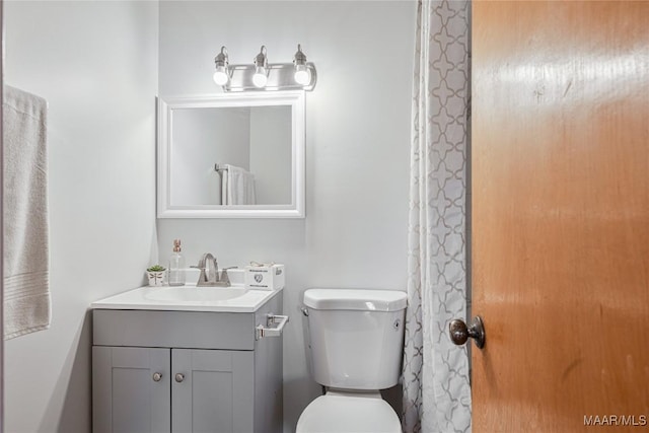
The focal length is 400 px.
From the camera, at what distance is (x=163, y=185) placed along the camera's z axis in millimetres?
1996

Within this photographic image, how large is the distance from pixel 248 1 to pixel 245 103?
1.72ft

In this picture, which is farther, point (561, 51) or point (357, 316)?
point (357, 316)

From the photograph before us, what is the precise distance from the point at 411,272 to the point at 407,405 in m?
0.56

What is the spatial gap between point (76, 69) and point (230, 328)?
1078 millimetres

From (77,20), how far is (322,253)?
53.0 inches

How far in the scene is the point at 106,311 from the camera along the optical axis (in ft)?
4.91

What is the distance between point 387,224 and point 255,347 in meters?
0.85

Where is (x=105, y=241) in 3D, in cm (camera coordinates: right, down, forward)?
(-87, 10, 160)

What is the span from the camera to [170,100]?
6.53 feet

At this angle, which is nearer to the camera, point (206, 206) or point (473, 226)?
point (473, 226)

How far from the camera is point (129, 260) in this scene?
1775 mm

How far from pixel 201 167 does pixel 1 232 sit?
5.28ft

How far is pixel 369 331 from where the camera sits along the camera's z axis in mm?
1688

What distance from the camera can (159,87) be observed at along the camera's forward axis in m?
2.04

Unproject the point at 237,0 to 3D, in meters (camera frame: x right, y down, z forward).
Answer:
(-0.43, -1.08, 2.01)

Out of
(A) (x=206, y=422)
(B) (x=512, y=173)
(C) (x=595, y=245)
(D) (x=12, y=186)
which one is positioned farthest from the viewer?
(A) (x=206, y=422)

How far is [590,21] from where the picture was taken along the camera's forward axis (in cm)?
41

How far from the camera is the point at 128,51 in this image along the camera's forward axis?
177cm

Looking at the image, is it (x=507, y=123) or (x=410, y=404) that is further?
(x=410, y=404)

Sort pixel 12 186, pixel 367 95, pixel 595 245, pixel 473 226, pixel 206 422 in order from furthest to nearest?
pixel 367 95 → pixel 206 422 → pixel 12 186 → pixel 473 226 → pixel 595 245

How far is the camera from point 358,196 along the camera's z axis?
1943 mm

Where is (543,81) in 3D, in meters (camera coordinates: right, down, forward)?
(0.27, -0.17, 0.50)
